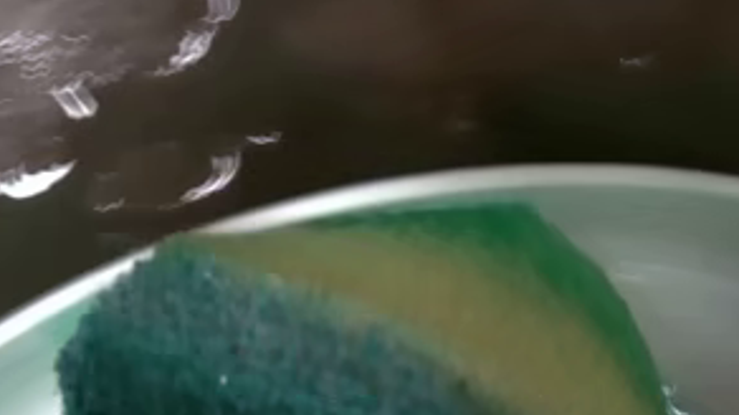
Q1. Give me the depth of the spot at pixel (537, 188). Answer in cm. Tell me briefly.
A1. Along the camera's viewing axis, the spot at pixel (537, 188) is 8.2 centimetres out.

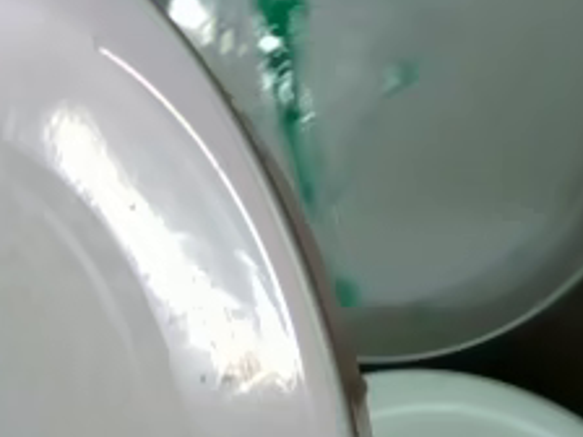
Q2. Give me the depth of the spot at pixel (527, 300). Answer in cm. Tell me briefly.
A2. Along the camera's viewing axis, the spot at pixel (527, 300) is 23.7 centimetres out.

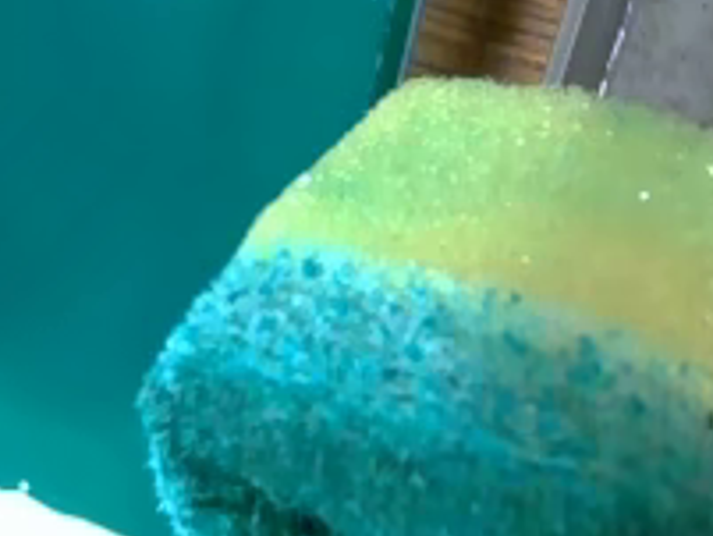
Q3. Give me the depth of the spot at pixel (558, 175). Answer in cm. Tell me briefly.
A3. Along the camera's viewing axis, the spot at pixel (558, 175) is 7.9 centimetres out.

